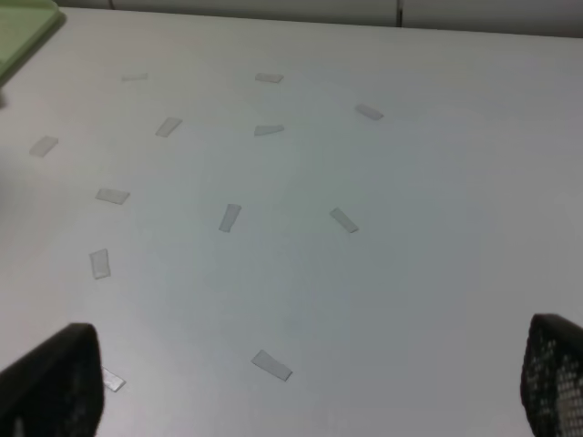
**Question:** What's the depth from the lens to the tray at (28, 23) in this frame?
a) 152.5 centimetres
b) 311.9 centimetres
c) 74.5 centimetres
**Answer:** c)

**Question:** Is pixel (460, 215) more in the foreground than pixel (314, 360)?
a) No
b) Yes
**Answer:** a)

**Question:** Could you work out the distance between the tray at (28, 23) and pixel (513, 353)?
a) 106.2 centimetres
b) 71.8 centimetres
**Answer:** b)

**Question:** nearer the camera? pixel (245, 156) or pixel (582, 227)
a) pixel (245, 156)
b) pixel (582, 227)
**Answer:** b)

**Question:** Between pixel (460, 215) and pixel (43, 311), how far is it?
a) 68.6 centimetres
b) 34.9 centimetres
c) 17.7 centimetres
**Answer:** b)

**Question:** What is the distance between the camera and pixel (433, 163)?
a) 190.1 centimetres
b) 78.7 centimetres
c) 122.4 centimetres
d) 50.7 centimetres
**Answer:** d)

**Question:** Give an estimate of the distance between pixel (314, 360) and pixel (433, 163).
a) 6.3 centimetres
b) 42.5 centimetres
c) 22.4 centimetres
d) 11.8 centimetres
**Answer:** c)

